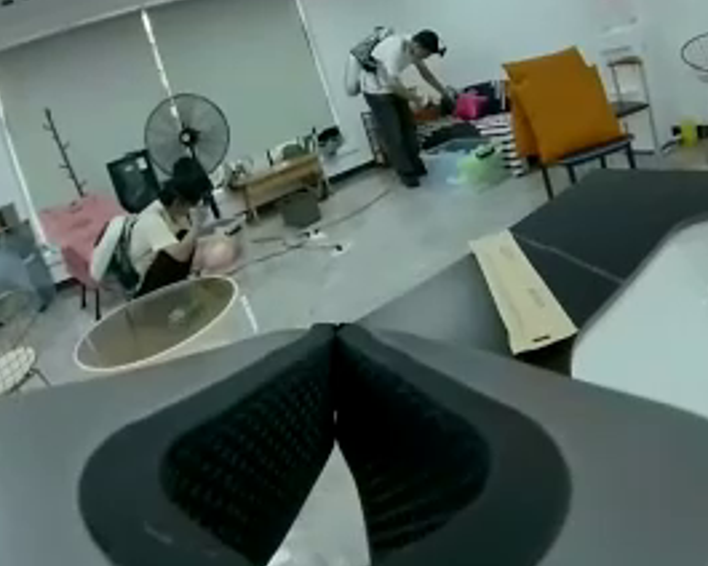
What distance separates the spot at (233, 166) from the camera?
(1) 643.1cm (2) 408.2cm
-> (2) 408.2cm
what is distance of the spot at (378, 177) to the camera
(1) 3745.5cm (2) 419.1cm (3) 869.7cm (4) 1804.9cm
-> (2) 419.1cm
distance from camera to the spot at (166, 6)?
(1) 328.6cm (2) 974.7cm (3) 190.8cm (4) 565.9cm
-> (1) 328.6cm
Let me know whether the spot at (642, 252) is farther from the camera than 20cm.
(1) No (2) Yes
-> (2) Yes
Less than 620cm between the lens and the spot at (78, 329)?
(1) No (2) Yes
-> (2) Yes
